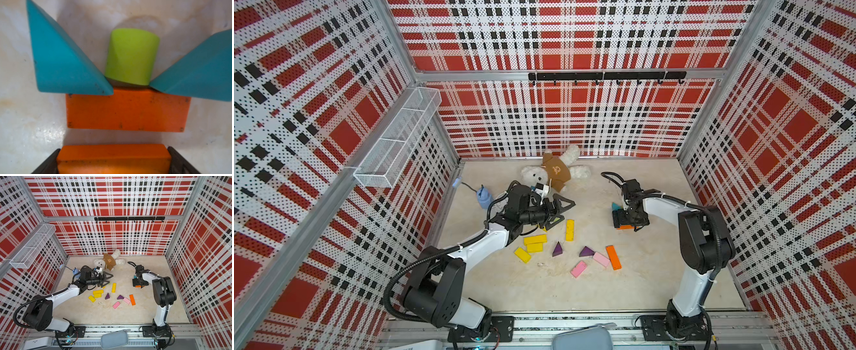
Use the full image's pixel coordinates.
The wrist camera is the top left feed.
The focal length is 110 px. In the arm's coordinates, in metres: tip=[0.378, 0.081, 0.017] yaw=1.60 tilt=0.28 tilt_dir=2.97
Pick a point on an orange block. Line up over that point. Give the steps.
Orange block: at (112, 166)
Where the gripper would land: (110, 157)
Offset right in the picture ~ 0.001 m
Offset up in the picture ~ 0.001 m
Picture right, in the arm's axes = (cos(yaw), sin(yaw)) = (cos(1.60), sin(1.60)) = (-0.029, 1.000)
Picture up, in the arm's axes = (-sin(yaw), cos(yaw)) = (-1.000, -0.029)
Move = offset right * picture right + offset up * picture up = 0.001 * (-0.029, 1.000) + 0.001 * (-1.000, -0.029) = (-0.001, 0.001) m
Target = tip + move = (0.378, 0.081) + (-0.001, 0.001) = (0.377, 0.082) m
Distance to move = sqrt((-0.001)**2 + 0.001**2) = 0.001 m
Lined up before moving (within 0.02 m)? 0.001 < 0.02, so yes
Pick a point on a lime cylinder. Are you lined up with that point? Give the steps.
Lime cylinder: at (131, 56)
Where the gripper would land: (110, 157)
Offset right in the picture ~ 0.012 m
Offset up in the picture ~ 0.077 m
Picture right, in the arm's axes = (cos(yaw), sin(yaw)) = (cos(1.60), sin(1.60)) = (-0.029, 1.000)
Picture up, in the arm's axes = (-sin(yaw), cos(yaw)) = (-1.000, -0.029)
Move = offset right * picture right + offset up * picture up = 0.012 * (-0.029, 1.000) + 0.077 * (-1.000, -0.029) = (-0.077, 0.010) m
Target = tip + move = (0.378, 0.081) + (-0.077, 0.010) = (0.301, 0.091) m
Distance to move = sqrt((-0.077)**2 + 0.010**2) = 0.078 m
Lined up (within 0.02 m)? 0.078 >= 0.02, so no
